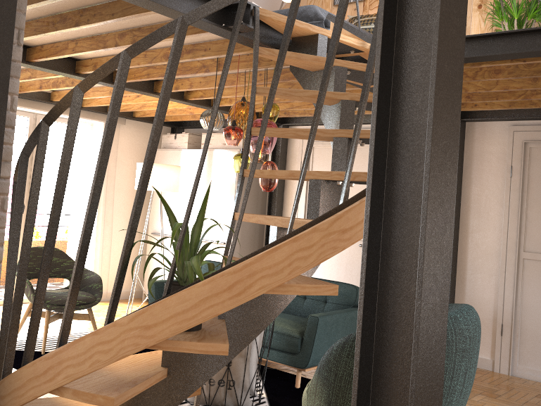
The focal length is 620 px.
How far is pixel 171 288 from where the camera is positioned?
7.63ft

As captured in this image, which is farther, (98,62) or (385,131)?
(98,62)

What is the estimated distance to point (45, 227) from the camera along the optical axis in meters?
7.57

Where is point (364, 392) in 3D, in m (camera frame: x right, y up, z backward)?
(0.19, -0.39, -1.30)

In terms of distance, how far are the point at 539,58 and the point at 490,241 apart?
260 cm

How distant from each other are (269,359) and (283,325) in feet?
0.95

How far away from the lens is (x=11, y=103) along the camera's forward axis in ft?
8.67

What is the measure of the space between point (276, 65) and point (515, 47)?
6.27 feet

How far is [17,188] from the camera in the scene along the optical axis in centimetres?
277

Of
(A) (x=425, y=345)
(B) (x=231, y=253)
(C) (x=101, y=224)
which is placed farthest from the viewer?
(C) (x=101, y=224)

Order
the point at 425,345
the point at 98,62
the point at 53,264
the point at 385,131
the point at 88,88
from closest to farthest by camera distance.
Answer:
the point at 425,345 < the point at 385,131 < the point at 88,88 < the point at 98,62 < the point at 53,264

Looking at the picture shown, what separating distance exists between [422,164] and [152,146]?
129 centimetres

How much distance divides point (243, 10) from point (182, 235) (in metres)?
0.86

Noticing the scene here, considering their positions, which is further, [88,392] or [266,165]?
[266,165]

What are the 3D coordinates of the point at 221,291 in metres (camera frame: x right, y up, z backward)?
(-0.17, -0.31, -2.23)

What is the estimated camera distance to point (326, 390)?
10.1 feet

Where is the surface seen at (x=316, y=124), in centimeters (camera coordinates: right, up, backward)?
(18, 30, -236)

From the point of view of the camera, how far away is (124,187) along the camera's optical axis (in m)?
8.14

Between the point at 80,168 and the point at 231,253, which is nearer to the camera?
the point at 231,253

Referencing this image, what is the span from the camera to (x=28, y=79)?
19.0ft

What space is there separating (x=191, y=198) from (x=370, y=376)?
116 centimetres

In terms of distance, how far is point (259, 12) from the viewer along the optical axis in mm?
3419

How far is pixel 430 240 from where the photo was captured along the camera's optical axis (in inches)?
48.1
